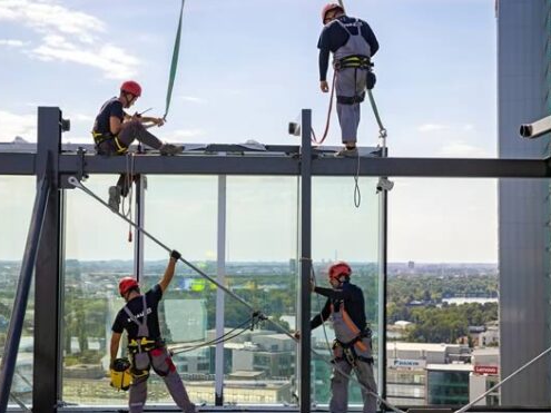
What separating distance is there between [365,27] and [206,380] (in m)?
4.44

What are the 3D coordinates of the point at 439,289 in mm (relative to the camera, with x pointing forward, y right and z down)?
(63353, 14130, 7218)

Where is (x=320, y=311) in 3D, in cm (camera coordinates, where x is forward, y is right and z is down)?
(886, 54, 127)

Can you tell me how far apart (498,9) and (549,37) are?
24.2 feet

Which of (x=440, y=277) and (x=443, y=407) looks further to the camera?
(x=440, y=277)

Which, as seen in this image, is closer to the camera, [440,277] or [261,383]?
[261,383]

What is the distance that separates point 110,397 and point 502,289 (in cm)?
4910

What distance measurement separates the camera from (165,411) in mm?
8347

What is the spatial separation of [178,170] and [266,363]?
9.55ft

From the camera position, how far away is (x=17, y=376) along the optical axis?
29.5 ft

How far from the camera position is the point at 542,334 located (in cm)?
5254

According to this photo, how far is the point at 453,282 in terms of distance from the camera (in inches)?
2630

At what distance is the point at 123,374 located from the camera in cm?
736

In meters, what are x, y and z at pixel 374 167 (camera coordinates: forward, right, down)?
(7.16, 0.97, -0.38)

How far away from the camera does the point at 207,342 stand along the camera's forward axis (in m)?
8.62

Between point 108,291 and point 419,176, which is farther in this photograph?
point 108,291

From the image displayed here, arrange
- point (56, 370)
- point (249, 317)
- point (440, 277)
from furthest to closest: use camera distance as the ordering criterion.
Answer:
point (440, 277) > point (249, 317) > point (56, 370)

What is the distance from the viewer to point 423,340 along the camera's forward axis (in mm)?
58823

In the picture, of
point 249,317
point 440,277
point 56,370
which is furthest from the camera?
point 440,277

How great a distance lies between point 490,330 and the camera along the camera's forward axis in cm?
6362

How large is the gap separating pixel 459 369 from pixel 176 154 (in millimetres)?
45540

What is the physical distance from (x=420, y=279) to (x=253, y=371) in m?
43.6

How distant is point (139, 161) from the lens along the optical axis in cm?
707
